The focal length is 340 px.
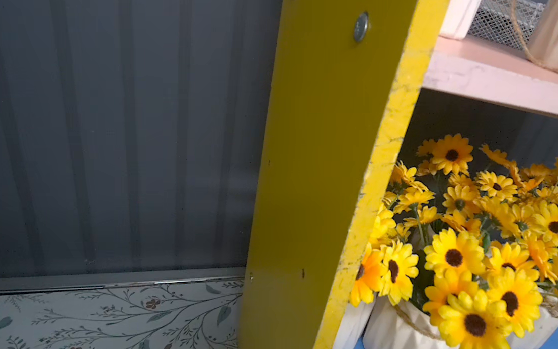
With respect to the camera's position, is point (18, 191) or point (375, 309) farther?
point (18, 191)

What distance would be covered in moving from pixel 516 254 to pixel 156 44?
41.6 cm

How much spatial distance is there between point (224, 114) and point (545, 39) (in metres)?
0.37

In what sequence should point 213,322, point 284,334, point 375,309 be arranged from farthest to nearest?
point 213,322 → point 375,309 → point 284,334

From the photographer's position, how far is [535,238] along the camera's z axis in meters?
0.21

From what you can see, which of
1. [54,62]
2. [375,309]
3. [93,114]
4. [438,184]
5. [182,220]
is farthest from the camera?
[182,220]

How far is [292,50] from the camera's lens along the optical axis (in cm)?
24.5

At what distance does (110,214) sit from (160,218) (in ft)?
0.20

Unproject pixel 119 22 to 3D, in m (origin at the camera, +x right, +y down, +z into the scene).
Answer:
(-0.161, -0.150, 0.415)

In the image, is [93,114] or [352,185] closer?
[352,185]

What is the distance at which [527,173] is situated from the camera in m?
0.34

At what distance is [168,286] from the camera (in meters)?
0.53

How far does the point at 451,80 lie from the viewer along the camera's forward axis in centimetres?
11.7

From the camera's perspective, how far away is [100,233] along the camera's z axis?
0.54 m

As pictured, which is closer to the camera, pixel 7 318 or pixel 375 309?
pixel 375 309

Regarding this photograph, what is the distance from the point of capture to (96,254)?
1.817ft

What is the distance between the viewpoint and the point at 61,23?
410mm

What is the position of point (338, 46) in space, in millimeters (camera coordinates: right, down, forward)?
(30, -58, 163)

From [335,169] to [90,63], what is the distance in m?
0.37

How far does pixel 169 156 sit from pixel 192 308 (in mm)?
198

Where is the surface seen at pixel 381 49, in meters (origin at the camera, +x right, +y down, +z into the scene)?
(0.039, -0.044, 0.123)

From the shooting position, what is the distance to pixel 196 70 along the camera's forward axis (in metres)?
0.45

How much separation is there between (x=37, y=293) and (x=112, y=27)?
327mm
